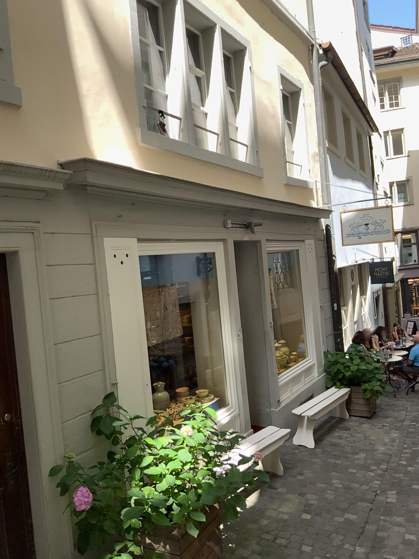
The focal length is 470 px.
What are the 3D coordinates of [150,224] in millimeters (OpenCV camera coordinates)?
(-533, -472, 4152)

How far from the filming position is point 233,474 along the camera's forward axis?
2.96 m

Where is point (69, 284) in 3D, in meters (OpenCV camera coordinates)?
(-1.00, 0.04, 3.30)

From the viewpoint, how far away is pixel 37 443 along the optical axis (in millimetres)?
3010

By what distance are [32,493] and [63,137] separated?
7.93 feet

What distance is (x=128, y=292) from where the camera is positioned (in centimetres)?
378

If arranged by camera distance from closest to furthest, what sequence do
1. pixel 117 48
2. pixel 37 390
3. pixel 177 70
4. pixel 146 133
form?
pixel 37 390 → pixel 117 48 → pixel 146 133 → pixel 177 70

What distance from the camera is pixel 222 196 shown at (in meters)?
4.76

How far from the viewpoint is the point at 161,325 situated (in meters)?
4.98

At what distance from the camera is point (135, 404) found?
3688mm

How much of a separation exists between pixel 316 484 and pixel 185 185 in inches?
128

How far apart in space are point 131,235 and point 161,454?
5.88 ft

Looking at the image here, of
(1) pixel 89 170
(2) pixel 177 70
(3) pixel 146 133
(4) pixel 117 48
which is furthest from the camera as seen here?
(2) pixel 177 70

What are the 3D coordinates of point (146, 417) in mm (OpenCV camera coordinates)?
(-490, 1063, 3555)

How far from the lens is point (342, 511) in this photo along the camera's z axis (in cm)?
418

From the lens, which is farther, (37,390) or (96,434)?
(96,434)

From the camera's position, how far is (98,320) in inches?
140

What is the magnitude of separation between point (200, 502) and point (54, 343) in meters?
1.39

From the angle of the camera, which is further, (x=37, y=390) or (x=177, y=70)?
(x=177, y=70)

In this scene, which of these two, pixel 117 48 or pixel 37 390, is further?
pixel 117 48

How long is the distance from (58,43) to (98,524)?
3.27 m

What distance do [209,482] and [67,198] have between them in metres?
2.13

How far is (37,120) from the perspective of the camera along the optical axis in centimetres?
313
